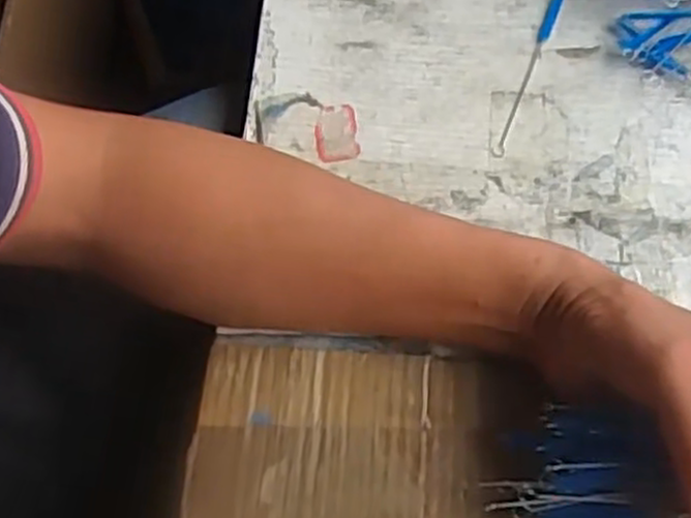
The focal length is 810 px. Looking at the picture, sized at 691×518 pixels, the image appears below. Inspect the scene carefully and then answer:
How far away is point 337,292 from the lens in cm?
38.2

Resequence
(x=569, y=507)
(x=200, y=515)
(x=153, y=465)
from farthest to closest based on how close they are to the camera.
1. (x=153, y=465)
2. (x=200, y=515)
3. (x=569, y=507)

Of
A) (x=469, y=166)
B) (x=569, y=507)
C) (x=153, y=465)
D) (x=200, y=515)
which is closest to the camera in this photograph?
(x=569, y=507)

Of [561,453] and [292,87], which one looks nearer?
[561,453]

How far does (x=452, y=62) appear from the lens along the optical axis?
1.551 feet

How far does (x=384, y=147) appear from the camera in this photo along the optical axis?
455 millimetres

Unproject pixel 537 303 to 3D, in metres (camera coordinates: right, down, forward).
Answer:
(0.086, 0.019, 0.360)

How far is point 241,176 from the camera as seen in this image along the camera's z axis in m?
0.378

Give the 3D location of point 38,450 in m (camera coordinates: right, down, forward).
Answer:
(-0.170, 0.104, 0.484)

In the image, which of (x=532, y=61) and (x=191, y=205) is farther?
(x=532, y=61)

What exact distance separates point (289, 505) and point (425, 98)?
0.229 m

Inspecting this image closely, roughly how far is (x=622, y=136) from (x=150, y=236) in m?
0.266

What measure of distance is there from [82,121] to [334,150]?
13.6 centimetres

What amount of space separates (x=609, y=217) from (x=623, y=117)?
0.067 m

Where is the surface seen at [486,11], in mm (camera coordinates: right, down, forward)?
(88, -154, 485)

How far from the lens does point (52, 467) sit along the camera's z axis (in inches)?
19.14

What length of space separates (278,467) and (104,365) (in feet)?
0.487

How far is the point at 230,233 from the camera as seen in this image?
1.227 ft

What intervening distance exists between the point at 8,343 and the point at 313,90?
22.1 cm

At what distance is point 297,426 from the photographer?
400 mm

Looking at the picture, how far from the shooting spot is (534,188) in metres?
0.441

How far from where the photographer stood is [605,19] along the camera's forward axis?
0.478m
